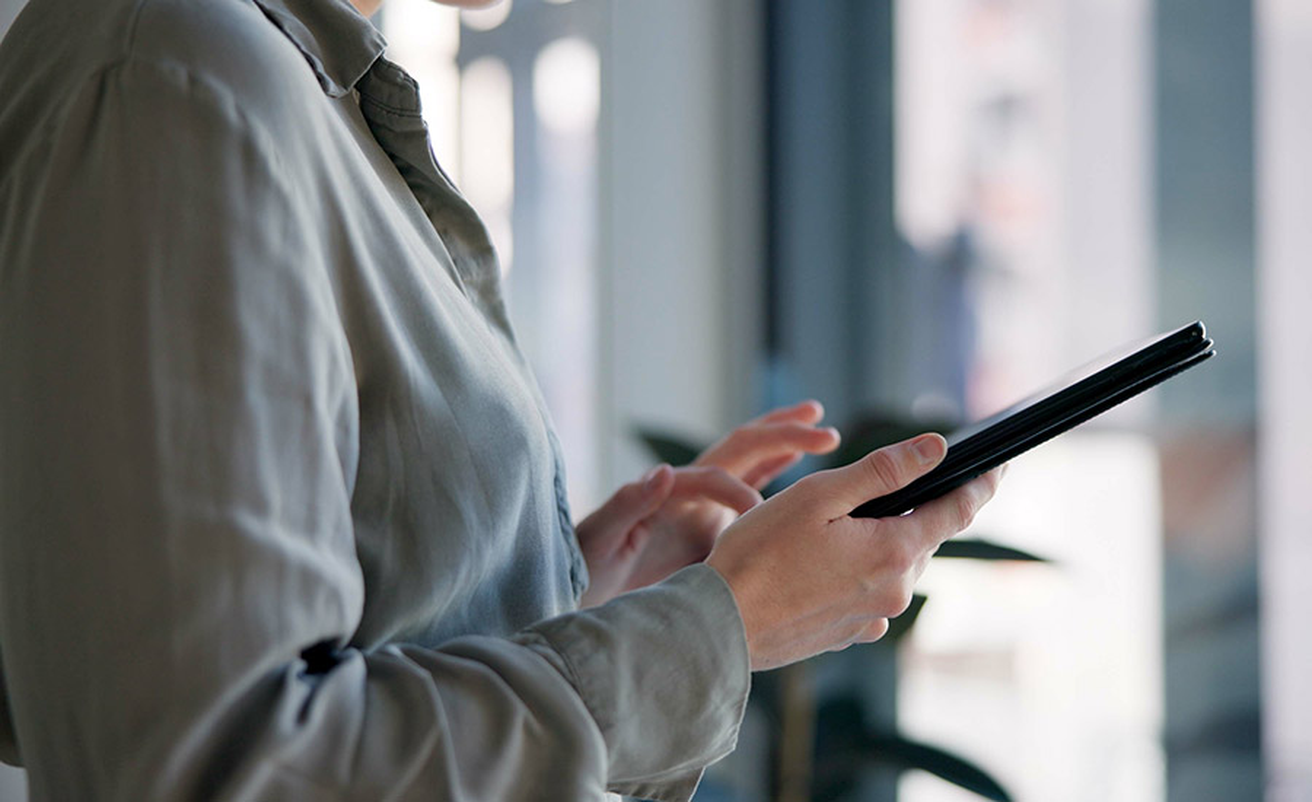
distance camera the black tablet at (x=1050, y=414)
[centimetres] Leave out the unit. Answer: 95.0
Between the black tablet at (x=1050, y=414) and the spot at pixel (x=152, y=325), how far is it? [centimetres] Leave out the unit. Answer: 46.1
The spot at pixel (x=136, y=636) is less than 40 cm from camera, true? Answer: Nope
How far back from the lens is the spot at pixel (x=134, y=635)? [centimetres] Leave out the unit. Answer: 77.3
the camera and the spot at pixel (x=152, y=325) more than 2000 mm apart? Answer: Nope
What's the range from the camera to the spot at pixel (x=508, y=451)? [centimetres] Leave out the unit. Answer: 93.1
